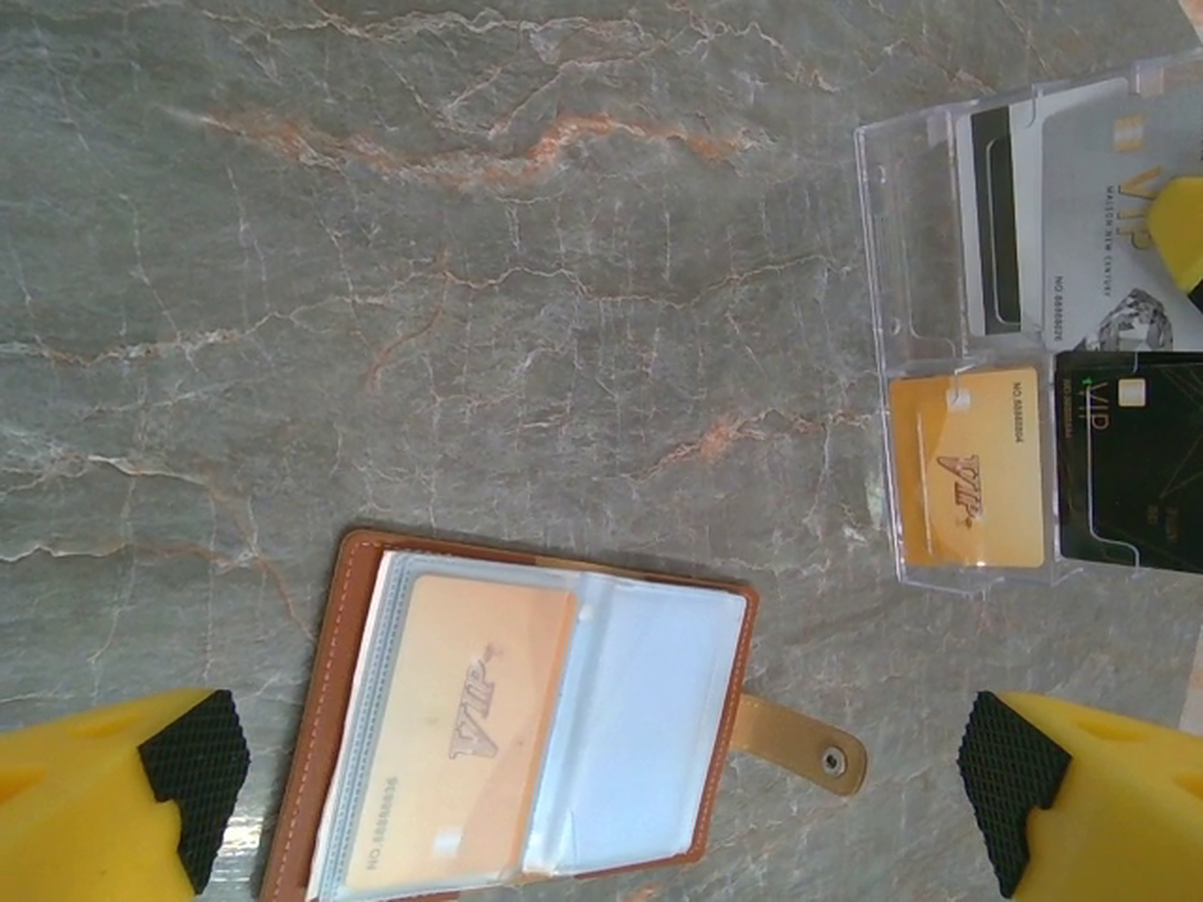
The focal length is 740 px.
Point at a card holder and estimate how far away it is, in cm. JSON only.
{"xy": [343, 641], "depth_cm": 19.3}
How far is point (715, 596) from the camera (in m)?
0.260
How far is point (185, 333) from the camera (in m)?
0.168
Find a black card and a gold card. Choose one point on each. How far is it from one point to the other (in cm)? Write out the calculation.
Black card: at (1128, 461), depth: about 29.6 cm
Gold card: at (963, 472), depth: about 30.8 cm
Difference in the image plane: about 6.1 cm
Depth difference = 30.8 - 29.6 = 1.2 cm
Straight-line distance = sqrt(difference in the image plane^2 + depth difference^2) = sqrt(6.1^2 + 1.2^2) = 6.2 cm
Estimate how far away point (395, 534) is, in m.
0.198
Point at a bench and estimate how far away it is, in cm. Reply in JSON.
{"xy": [472, 282], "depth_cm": 20.6}
